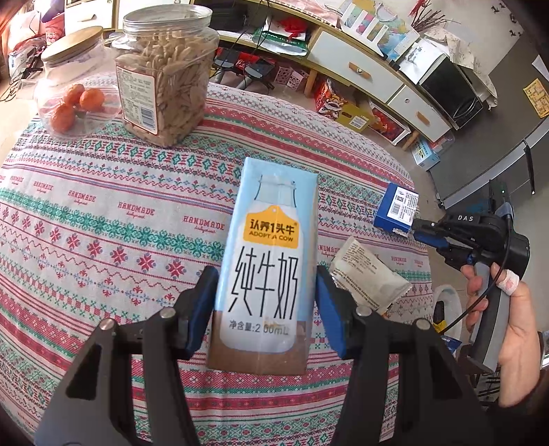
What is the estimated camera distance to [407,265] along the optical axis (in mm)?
293

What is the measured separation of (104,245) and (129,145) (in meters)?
0.12

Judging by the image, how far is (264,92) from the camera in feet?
2.73

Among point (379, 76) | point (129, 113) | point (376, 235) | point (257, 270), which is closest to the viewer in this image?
point (257, 270)

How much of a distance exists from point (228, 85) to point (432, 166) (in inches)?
55.64

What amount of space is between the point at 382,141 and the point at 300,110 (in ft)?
3.30

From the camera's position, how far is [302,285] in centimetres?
9.7

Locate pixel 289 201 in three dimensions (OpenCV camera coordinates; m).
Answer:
(0.008, -0.012, 0.116)

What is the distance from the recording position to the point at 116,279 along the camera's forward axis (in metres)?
0.14

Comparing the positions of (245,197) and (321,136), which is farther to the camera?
(321,136)

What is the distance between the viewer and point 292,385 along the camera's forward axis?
0.553ft

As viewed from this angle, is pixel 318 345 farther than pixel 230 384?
Yes

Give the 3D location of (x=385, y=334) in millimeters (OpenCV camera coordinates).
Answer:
(41, 41, 63)

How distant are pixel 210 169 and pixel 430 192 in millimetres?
1450

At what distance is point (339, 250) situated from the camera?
24.8 centimetres

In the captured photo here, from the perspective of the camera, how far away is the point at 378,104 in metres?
0.94

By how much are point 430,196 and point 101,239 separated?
5.029 feet

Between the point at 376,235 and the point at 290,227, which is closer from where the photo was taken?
the point at 290,227

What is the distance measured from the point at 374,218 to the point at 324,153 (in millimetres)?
124

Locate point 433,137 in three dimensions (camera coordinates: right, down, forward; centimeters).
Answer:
(100.7, -52.3, 98.3)

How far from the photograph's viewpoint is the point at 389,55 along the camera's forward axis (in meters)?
0.74

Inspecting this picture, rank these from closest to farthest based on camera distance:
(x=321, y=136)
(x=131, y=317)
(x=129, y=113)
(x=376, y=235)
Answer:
(x=131, y=317) → (x=129, y=113) → (x=376, y=235) → (x=321, y=136)

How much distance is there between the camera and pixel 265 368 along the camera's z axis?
79 mm
